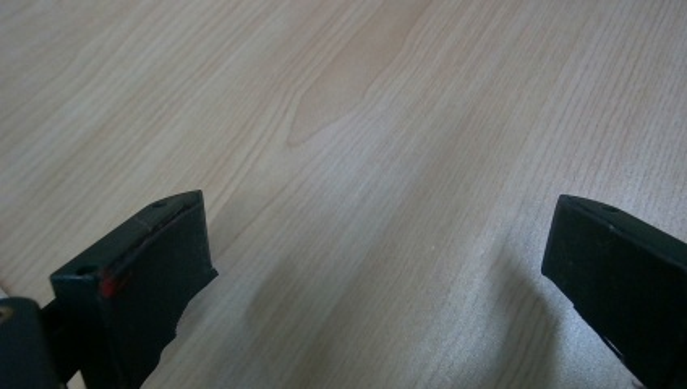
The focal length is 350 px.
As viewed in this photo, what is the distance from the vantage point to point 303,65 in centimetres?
15.2

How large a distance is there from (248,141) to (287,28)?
0.209 feet

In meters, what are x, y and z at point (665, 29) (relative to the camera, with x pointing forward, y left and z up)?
(0.136, -0.124, 0.064)

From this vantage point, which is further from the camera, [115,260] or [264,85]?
[264,85]

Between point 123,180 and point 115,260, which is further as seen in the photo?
point 123,180

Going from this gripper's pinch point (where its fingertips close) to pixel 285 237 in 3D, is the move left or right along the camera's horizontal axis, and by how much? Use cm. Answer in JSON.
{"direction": "left", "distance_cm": 2.9}

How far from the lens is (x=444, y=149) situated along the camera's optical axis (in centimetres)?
12.5

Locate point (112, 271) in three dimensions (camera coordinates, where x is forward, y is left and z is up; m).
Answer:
(0.059, 0.039, -0.013)

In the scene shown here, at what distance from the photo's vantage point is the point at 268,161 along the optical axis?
132 millimetres

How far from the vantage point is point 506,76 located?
13.6cm

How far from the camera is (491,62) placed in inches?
5.50

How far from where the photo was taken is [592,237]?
0.237ft

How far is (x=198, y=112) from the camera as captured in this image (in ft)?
0.48

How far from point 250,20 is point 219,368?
0.499 ft

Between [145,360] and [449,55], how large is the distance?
0.14 m

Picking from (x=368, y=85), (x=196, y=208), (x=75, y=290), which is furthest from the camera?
(x=368, y=85)

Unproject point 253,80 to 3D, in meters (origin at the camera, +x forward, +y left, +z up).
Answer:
(0.152, 0.039, 0.050)

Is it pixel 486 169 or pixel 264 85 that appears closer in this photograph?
pixel 486 169

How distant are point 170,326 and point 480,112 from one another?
0.390 feet

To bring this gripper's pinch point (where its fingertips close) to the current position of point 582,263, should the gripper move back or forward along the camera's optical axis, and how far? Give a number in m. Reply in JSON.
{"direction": "back", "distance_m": 0.038}

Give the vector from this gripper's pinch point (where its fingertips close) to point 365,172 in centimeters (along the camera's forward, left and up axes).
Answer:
(1.1, 0.2, 1.5)

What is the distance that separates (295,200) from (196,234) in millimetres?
44

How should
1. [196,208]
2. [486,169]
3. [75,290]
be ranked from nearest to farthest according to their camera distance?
[75,290]
[196,208]
[486,169]

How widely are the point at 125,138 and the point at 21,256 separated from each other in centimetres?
5.6

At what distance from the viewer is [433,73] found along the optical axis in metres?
0.14

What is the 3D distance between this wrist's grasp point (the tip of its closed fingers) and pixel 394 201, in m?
0.01

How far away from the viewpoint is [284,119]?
14.0cm
